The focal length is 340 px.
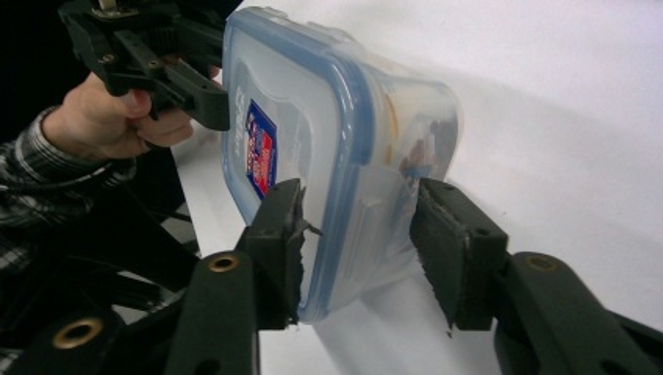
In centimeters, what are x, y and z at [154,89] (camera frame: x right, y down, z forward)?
(-9.6, -5.3, 18.3)

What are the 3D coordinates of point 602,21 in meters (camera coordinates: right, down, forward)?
(0.117, -0.072, 0.146)

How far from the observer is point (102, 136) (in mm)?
255

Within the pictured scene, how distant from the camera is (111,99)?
216mm

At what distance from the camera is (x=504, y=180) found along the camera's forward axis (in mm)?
139

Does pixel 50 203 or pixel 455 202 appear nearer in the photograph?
pixel 455 202

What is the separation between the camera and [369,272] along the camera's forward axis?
0.112 m

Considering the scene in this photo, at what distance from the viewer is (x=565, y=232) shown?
119 millimetres

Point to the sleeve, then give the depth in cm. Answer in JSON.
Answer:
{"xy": [22, 164], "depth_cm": 27.5}

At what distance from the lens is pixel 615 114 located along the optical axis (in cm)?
12.7

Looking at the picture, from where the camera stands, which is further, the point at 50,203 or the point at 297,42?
the point at 50,203

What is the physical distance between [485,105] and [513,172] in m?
0.040

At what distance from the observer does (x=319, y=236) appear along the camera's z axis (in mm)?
93

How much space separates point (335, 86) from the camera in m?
0.085

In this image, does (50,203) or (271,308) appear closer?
(271,308)

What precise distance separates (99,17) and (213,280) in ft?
0.675

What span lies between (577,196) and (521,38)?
0.089 metres

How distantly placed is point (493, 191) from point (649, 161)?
0.049 meters
